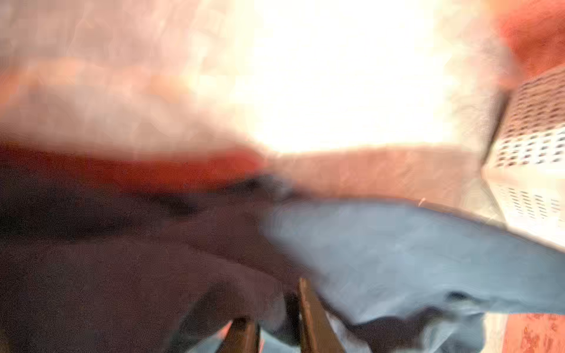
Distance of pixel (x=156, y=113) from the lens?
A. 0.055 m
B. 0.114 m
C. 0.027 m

B

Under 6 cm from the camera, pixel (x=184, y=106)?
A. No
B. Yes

A

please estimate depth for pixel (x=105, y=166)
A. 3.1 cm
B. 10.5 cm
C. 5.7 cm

B

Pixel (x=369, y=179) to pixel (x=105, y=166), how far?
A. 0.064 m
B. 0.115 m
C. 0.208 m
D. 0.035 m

C

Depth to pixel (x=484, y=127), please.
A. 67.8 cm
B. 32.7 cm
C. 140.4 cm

B

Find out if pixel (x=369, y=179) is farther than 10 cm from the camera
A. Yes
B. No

A

